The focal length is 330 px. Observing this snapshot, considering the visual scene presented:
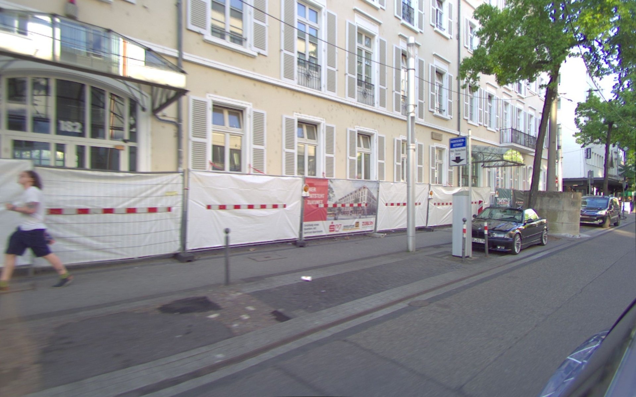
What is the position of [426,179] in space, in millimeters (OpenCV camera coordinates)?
(5417, -696, 15844)

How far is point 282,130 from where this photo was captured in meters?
10.3

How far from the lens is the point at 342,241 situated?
10.6 metres

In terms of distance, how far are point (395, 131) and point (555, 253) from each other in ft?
24.1

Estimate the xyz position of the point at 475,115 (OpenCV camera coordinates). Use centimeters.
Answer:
(968, -453, 1965)

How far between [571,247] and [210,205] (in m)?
11.0

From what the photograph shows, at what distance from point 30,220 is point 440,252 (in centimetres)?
884

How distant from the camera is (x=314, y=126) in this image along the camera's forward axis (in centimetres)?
1163

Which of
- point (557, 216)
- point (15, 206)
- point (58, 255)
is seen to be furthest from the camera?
point (557, 216)

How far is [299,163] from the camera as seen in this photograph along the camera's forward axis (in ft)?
36.3

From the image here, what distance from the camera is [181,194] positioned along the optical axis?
24.3 ft

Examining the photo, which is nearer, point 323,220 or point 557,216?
point 323,220

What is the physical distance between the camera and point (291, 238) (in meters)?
10.4

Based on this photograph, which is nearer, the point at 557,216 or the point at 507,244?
the point at 507,244

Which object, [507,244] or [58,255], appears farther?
[507,244]

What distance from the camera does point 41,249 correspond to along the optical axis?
5132 mm

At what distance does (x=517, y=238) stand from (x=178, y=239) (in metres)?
8.91

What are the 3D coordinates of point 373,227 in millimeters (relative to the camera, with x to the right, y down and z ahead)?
(2200, 1139, 12035)

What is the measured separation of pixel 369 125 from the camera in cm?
1311

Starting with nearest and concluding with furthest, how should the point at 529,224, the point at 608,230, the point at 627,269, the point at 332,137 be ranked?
the point at 627,269 → the point at 529,224 → the point at 332,137 → the point at 608,230

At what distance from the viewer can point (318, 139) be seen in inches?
455

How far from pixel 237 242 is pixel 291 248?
1.50m

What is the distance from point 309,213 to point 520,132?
62.5 feet
